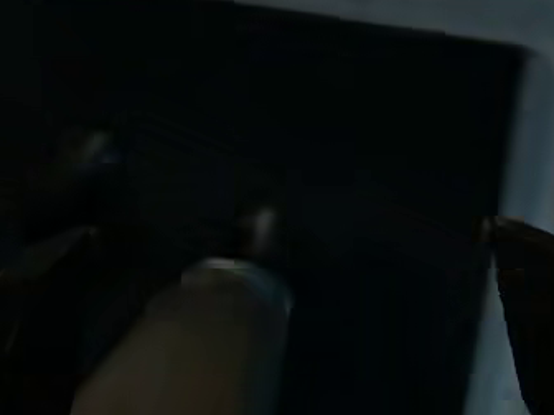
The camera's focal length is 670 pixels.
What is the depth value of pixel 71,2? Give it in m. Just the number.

0.626

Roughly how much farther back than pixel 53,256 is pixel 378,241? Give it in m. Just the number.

0.565

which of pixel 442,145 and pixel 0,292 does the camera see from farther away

pixel 442,145

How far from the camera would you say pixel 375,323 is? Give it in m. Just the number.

0.675

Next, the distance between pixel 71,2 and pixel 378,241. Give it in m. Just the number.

0.380

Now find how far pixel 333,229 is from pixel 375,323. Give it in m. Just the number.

0.101

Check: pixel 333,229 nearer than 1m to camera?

Yes

